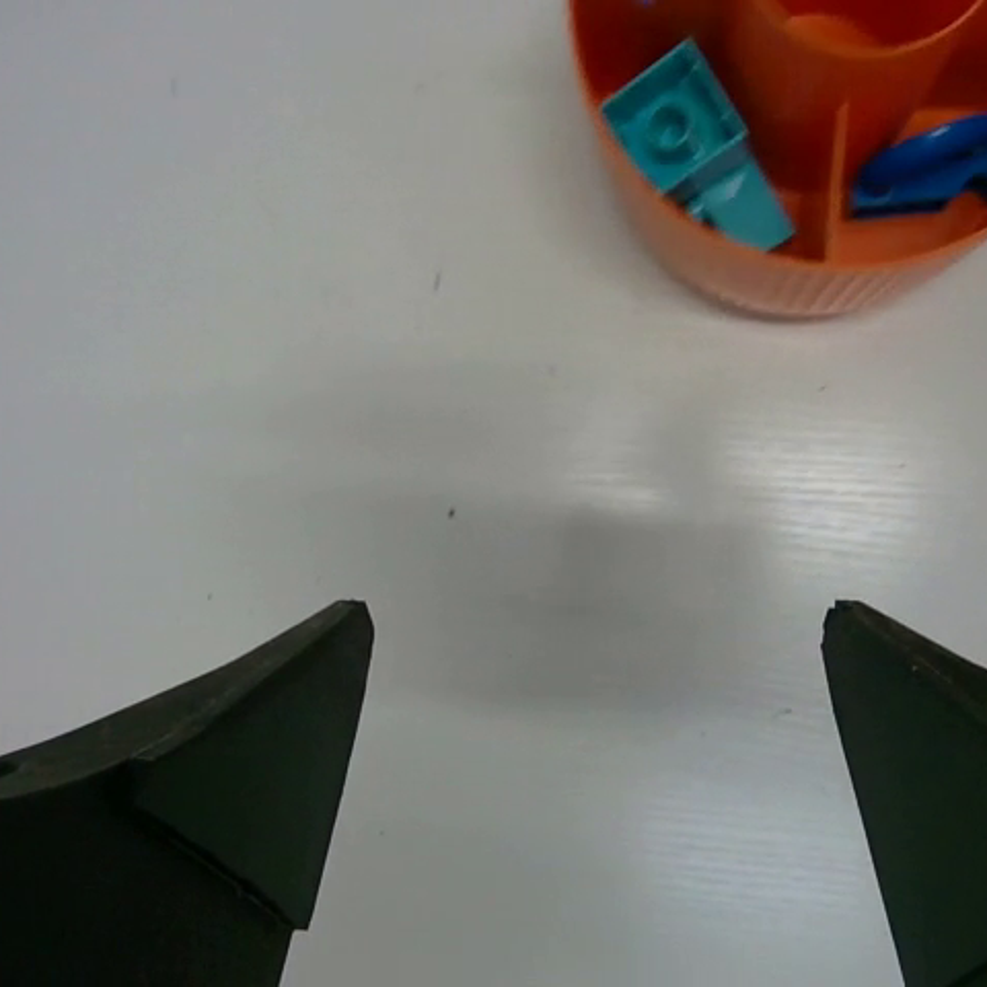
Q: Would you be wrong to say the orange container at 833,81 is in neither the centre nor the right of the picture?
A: yes
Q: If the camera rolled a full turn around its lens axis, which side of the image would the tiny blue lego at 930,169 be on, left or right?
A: right
